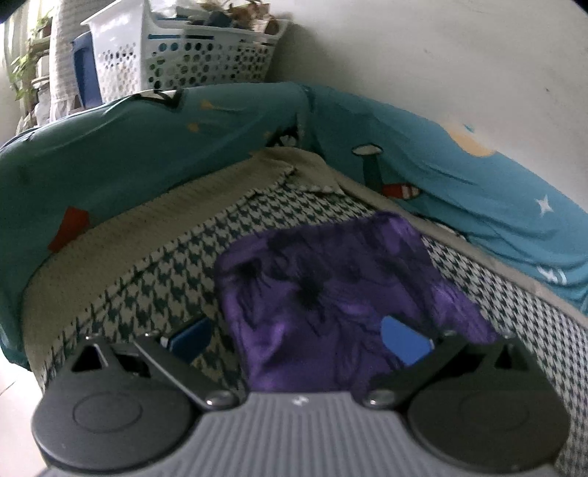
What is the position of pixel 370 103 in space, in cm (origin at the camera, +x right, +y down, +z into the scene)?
(13.0, -27.6, 44.7)

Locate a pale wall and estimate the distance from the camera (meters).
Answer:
(441,55), 0.380 meters

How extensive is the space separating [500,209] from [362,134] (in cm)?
28.3

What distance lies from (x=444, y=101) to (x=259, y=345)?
53.5 centimetres

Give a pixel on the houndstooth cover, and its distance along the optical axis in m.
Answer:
(154,294), 0.235 m

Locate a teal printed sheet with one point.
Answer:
(110,165)

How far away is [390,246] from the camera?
301mm

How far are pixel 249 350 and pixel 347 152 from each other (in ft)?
1.349

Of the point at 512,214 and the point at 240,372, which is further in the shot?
the point at 512,214

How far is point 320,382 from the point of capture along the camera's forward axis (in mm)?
169

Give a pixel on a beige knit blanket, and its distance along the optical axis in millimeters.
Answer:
(184, 206), 332 millimeters

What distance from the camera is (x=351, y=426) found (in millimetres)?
50

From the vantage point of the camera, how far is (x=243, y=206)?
1.244 ft

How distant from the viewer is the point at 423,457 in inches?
1.49

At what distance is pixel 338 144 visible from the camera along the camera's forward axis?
0.482m

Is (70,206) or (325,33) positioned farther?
(325,33)

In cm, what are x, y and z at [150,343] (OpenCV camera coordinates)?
(-5.3, 3.3, 8.4)

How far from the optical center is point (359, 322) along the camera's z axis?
0.700 ft

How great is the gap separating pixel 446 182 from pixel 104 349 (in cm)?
49.5

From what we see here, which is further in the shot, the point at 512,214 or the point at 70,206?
the point at 512,214

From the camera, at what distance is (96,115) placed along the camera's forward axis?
19.8 cm
